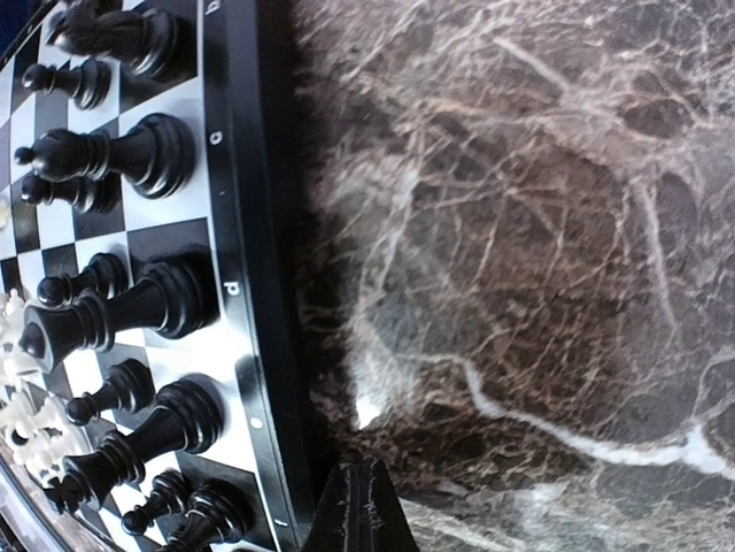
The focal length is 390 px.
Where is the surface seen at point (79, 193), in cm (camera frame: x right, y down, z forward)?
(-8.4, -2.5, 9.7)

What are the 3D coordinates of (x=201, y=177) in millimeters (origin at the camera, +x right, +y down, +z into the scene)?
(-36, -23, 85)

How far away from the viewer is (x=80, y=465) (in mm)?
80

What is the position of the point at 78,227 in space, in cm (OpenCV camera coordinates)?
(-9.5, -1.7, 11.1)

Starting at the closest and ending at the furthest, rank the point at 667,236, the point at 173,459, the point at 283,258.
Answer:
the point at 667,236, the point at 283,258, the point at 173,459

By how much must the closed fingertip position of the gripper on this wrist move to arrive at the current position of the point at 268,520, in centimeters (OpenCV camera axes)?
(-2.7, 2.0, 0.6)

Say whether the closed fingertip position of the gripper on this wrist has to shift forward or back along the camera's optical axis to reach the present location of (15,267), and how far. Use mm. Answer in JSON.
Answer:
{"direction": "forward", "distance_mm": 50}

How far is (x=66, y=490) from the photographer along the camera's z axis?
76 millimetres

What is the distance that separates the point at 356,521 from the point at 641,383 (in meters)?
0.065

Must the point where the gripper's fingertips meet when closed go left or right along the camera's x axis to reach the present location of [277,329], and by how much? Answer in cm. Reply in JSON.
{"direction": "left", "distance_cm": 1.8}

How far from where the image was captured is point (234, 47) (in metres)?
0.076

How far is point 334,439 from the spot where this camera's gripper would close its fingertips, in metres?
0.012

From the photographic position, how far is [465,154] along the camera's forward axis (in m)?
0.073

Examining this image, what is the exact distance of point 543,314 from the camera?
7.3 centimetres

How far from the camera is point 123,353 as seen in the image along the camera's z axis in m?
0.111

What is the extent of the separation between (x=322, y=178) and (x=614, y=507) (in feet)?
0.354

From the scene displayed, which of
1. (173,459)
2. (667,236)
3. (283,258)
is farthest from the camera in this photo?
(173,459)

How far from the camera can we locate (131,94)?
9.1cm

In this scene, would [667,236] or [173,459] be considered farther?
[173,459]

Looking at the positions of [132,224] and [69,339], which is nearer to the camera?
[69,339]

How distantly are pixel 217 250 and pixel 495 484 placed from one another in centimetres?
8.7

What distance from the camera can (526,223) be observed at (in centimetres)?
7.1

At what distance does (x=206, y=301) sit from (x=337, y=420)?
44 mm

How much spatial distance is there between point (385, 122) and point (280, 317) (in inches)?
1.88

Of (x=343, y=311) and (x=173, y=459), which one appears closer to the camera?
(x=343, y=311)

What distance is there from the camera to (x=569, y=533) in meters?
0.077
